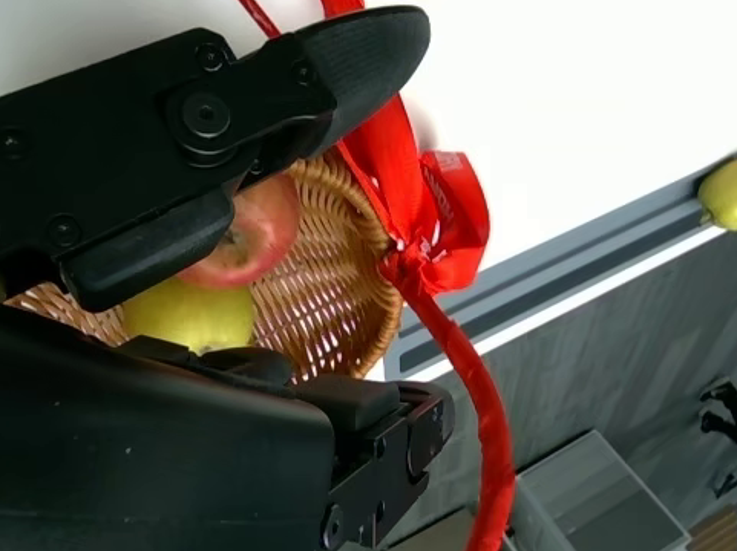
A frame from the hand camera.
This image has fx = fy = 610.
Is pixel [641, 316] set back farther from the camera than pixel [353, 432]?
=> Yes
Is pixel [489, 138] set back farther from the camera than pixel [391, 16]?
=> Yes
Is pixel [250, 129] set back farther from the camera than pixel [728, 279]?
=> No
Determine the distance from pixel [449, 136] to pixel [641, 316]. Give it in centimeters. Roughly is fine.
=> The direct distance between pixel [449, 136] and pixel [641, 316] works out to 178 centimetres.
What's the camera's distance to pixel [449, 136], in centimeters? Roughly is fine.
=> Along the camera's viewing axis, pixel [449, 136] is 35 centimetres out.
